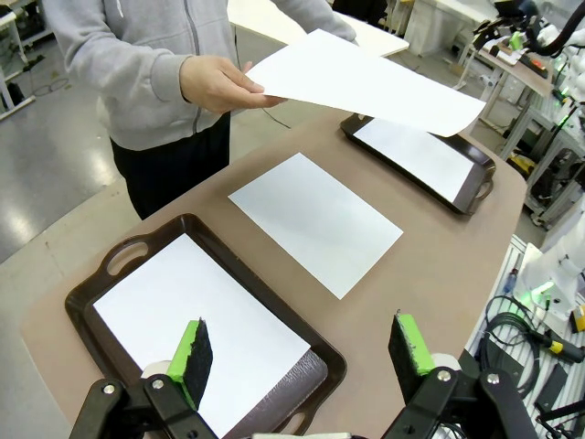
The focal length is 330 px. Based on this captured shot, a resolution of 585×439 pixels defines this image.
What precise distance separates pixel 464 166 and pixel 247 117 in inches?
70.69

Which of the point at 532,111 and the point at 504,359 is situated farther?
the point at 532,111

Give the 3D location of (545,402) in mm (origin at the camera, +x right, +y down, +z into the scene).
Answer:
(641, 450, 550)

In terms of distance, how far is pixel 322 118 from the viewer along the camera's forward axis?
2.771ft

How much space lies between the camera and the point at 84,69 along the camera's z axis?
429 millimetres

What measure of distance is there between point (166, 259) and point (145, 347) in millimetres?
158

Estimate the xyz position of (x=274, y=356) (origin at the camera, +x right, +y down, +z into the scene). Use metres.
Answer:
(-0.021, 0.201, 0.472)

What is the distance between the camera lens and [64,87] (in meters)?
2.382

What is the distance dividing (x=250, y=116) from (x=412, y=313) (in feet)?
6.763

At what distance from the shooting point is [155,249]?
21.72 inches

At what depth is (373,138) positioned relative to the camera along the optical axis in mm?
809

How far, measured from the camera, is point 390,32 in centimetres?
351.1

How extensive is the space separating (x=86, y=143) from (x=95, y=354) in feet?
6.732

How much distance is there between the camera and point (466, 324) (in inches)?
21.22

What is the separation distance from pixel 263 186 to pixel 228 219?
0.363 ft

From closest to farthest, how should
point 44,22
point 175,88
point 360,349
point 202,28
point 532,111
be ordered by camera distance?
1. point 175,88
2. point 360,349
3. point 202,28
4. point 532,111
5. point 44,22

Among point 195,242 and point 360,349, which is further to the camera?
point 195,242

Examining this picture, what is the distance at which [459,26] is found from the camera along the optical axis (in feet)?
11.943

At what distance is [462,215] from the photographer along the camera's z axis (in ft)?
2.292

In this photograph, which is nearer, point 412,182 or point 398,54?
point 412,182

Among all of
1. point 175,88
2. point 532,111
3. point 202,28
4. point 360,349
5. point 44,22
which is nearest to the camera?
point 175,88

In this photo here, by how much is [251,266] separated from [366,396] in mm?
289

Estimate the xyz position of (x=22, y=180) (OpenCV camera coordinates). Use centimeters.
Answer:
(-180.2, -28.6, 170.6)
